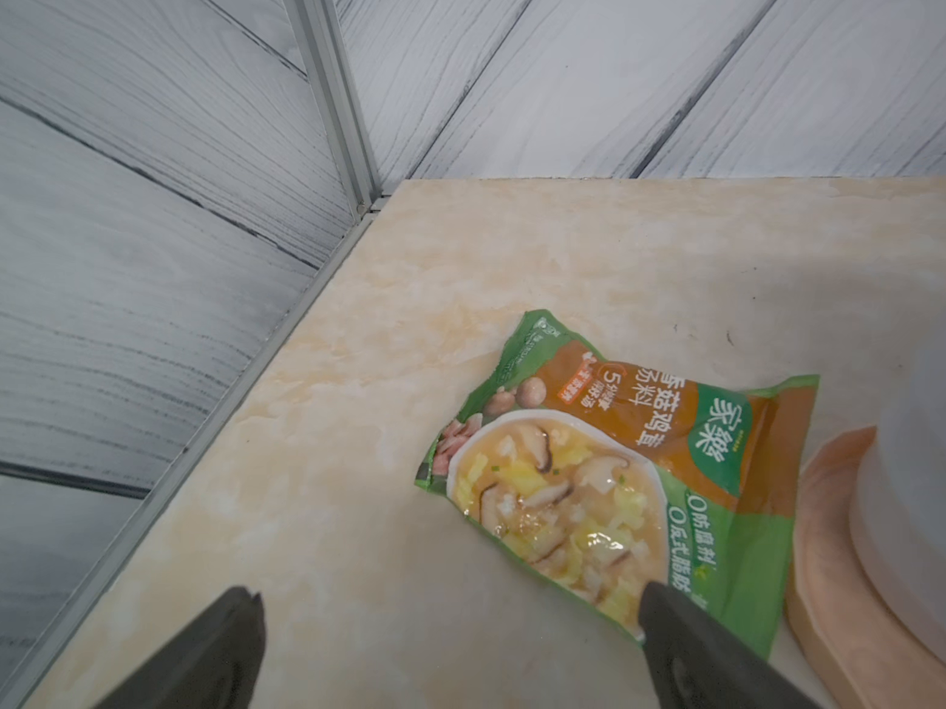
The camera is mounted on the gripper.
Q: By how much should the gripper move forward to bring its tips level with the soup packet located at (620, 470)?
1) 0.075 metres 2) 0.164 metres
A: 1)
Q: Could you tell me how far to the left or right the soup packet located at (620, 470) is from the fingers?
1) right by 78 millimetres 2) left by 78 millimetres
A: 1)
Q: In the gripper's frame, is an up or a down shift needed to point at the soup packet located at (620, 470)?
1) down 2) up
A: 1)
